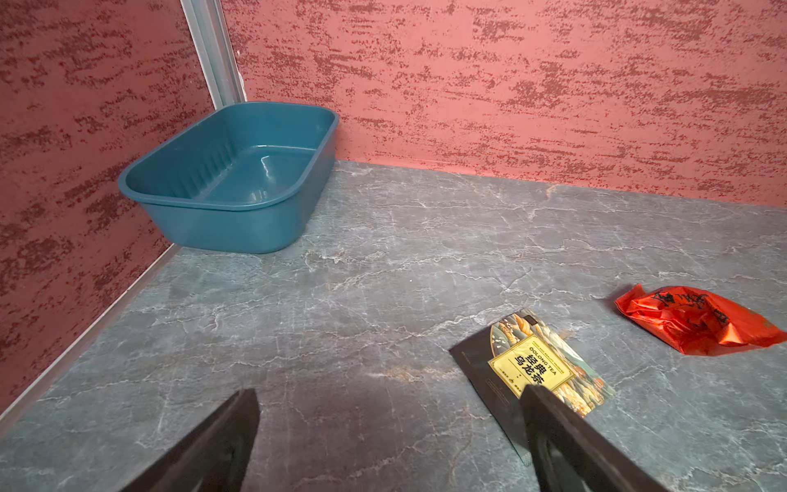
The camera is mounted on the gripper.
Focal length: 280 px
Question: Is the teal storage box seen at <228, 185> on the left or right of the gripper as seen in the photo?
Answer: Left.

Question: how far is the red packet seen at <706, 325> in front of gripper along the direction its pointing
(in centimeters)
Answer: 9.9 centimeters.

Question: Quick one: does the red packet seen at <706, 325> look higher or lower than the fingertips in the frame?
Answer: Higher.

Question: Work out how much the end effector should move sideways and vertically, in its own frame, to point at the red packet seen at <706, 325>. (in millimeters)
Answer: Right 241 millimeters / down 58 millimeters.

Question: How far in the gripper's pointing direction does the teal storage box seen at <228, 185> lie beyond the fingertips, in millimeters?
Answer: 294 millimeters.

